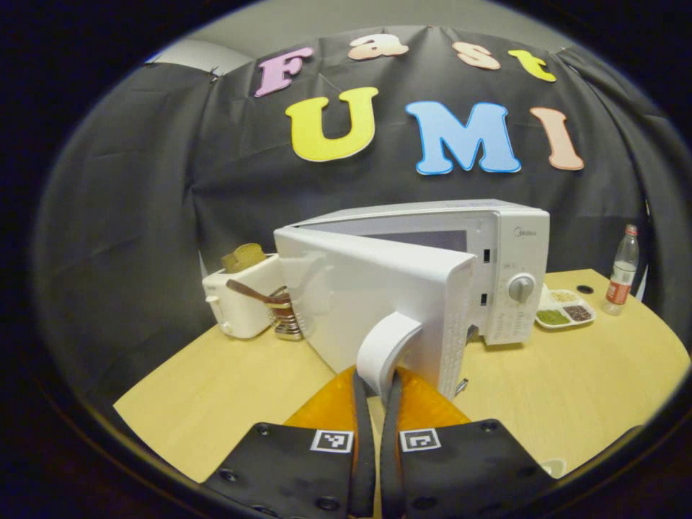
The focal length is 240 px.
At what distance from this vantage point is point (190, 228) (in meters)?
0.83

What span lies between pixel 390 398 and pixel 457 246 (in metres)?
0.29

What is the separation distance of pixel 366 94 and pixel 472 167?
1.577 ft

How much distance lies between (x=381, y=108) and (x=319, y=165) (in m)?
0.32

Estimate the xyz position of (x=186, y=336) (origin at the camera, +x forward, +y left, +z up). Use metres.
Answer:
(0.744, 0.683, -0.354)

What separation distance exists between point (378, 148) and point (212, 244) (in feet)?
2.61

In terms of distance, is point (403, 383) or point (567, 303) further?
point (567, 303)

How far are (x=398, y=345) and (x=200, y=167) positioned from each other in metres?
1.12

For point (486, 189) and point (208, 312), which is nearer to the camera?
point (486, 189)

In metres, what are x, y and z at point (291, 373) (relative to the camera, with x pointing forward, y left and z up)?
(0.383, 0.111, -0.243)

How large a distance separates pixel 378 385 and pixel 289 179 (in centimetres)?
79.5

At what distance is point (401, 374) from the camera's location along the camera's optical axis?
0.367 ft

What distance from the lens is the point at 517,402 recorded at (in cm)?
19.7

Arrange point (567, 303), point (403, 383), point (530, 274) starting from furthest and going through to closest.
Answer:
1. point (567, 303)
2. point (530, 274)
3. point (403, 383)

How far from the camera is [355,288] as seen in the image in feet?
0.57

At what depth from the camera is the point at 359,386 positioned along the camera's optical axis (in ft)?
0.34

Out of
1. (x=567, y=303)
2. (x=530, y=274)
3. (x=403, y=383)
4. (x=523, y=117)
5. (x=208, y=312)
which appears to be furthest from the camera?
(x=208, y=312)

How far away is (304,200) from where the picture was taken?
2.526 ft

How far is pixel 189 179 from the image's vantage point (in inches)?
32.28

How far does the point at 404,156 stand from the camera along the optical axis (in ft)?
2.16

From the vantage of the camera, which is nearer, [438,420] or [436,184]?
[438,420]

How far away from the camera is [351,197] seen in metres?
0.74

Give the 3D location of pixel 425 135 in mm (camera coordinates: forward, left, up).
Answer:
(619, -244, 462)
